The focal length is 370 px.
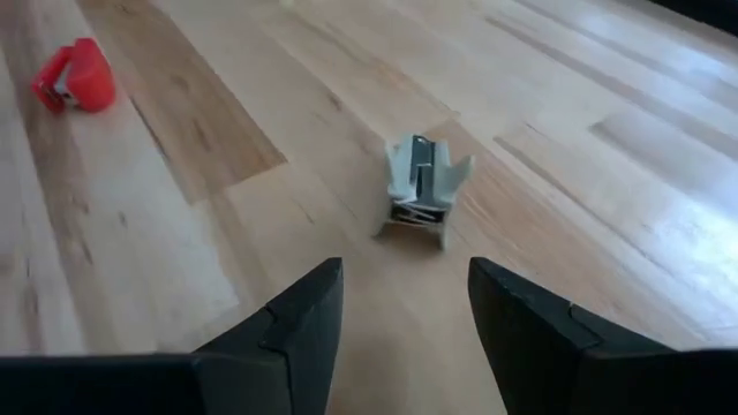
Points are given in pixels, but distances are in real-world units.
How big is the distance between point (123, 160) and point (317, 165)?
0.083 metres

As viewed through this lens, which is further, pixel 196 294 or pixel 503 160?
pixel 503 160

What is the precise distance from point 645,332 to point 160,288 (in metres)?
0.162

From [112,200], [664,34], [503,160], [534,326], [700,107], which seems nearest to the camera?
[534,326]

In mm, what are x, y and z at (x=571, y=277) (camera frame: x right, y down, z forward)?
(70, 25, 135)

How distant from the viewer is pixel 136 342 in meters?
0.112

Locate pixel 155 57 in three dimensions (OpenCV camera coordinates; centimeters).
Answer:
(-12.5, -8.4, 20.8)

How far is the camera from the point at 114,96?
183 millimetres

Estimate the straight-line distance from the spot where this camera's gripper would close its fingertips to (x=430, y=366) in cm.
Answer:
3.1

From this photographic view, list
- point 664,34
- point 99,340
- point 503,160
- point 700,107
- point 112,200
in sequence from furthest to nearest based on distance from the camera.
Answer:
1. point 664,34
2. point 700,107
3. point 503,160
4. point 112,200
5. point 99,340

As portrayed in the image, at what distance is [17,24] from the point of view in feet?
0.724

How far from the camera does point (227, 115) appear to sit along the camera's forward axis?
180mm

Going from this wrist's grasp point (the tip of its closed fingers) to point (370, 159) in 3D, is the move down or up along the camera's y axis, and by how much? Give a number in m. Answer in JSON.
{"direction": "up", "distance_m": 0.040}

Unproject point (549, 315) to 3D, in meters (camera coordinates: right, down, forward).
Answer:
(0.033, 0.020, 0.070)

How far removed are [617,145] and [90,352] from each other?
0.228 metres

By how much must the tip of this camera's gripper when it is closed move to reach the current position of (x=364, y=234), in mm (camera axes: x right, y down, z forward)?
(-15, -8, 33)

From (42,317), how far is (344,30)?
0.210m

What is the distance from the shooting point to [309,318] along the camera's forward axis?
0.071 m

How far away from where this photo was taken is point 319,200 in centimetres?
15.1

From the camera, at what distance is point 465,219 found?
0.149 metres

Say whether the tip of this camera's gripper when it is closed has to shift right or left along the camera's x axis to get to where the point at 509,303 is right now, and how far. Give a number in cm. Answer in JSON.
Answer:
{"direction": "right", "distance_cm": 1.8}

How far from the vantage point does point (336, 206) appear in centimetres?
14.9

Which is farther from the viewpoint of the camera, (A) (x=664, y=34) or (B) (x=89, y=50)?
(A) (x=664, y=34)

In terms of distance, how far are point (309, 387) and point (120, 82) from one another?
197 millimetres

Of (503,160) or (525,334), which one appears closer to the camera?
(525,334)

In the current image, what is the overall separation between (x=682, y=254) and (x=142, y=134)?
9.17 inches

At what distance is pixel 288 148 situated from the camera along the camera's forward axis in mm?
169
